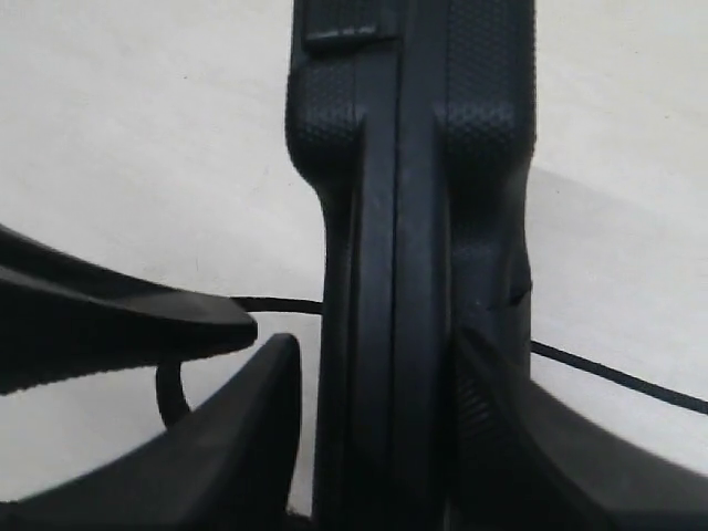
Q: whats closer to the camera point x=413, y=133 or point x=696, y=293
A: Point x=413, y=133
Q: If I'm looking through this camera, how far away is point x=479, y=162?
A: 0.111 m
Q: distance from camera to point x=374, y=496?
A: 0.102 m
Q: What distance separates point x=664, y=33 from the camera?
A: 0.341 m
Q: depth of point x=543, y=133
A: 0.343 m
